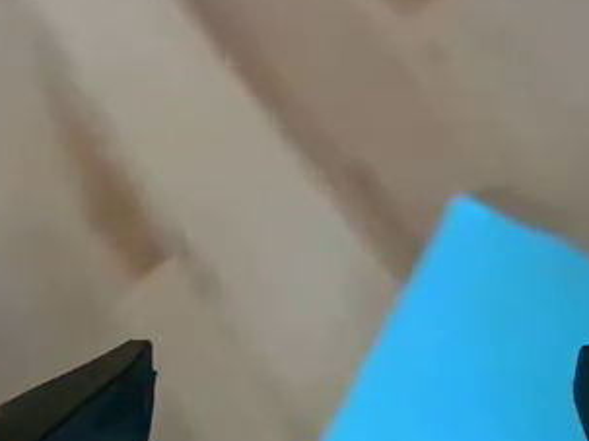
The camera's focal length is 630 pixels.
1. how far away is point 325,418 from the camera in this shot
14.9 cm
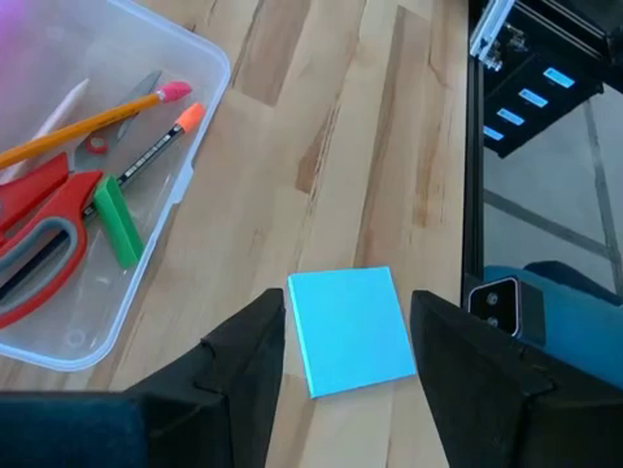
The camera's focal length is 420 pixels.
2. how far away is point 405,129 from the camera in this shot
37.3 cm
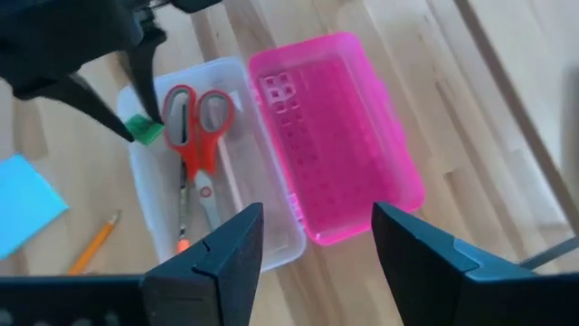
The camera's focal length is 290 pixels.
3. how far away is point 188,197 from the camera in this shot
31.4 cm
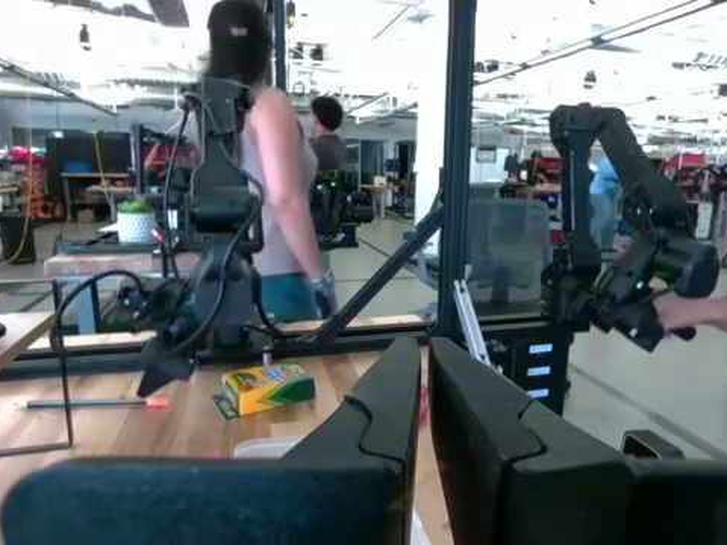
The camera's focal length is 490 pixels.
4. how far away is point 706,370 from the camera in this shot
268.4 cm
